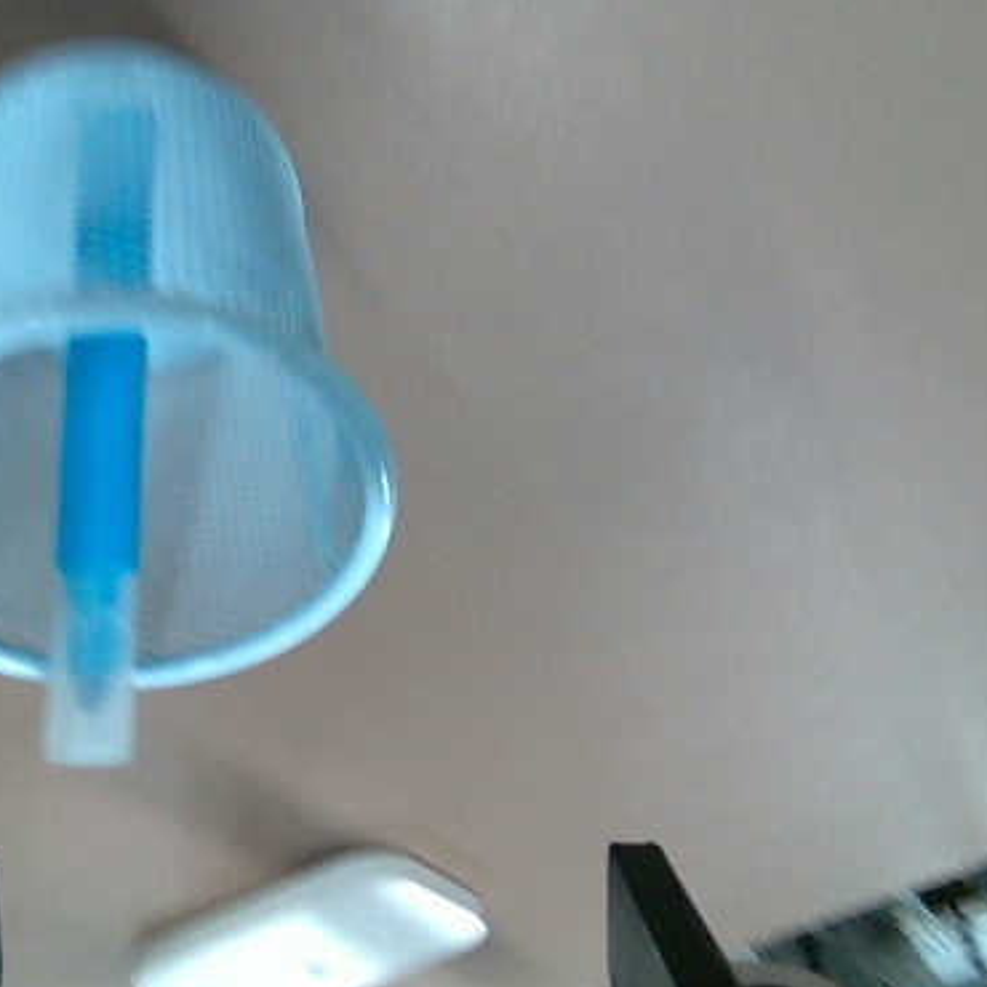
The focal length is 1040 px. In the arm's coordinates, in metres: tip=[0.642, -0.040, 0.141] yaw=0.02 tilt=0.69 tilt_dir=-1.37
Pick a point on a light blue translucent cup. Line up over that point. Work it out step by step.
Light blue translucent cup: at (110, 478)
Spot straight below the gripper: (271, 608)
Error right in the image ~ -0.025 m
Error up in the image ~ 0.029 m
Image right, in the arm's axes = (cos(yaw), sin(yaw)) = (cos(0.02), sin(0.02)) = (1.000, 0.020)
Image up, in the arm's axes = (-sin(yaw), cos(yaw)) = (-0.020, 1.000)
Move = error right * image right + error up * image up = -0.025 * (1.000, 0.020) + 0.029 * (-0.020, 1.000) = (-0.026, 0.029) m
Target = tip + move = (0.642, -0.040) + (-0.026, 0.029) = (0.616, -0.011) m
Distance to move = sqrt((-0.026)**2 + 0.029**2) = 0.039 m
Already lined up (within 0.02 m)? 0.039 >= 0.02, so no
